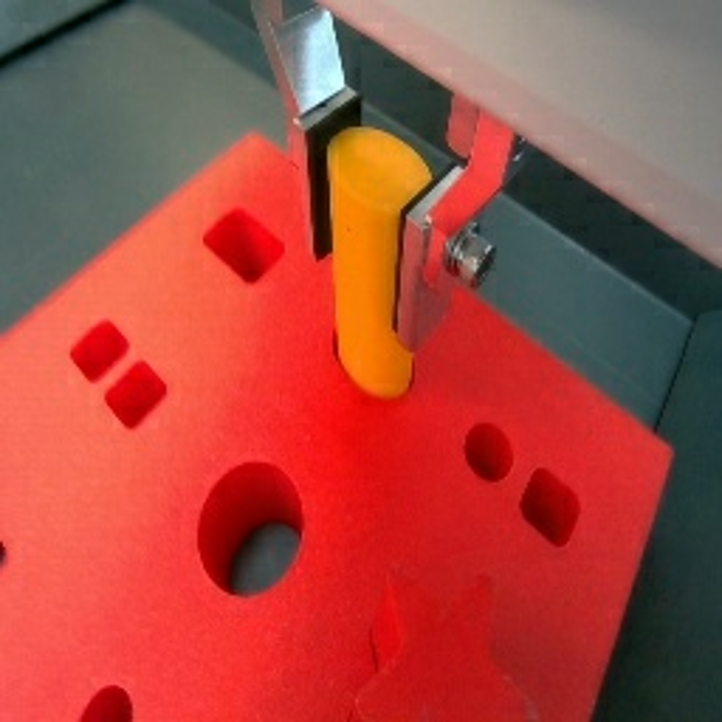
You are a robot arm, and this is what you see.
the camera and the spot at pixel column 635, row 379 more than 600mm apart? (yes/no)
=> No.
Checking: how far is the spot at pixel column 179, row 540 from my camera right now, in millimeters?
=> Approximately 146mm.
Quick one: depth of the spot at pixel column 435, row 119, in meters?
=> Approximately 0.308m.
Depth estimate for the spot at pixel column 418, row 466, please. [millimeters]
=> Approximately 161mm.
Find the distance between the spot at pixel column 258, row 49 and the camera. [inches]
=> Approximately 14.8in.
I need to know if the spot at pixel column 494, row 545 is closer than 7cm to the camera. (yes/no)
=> No.
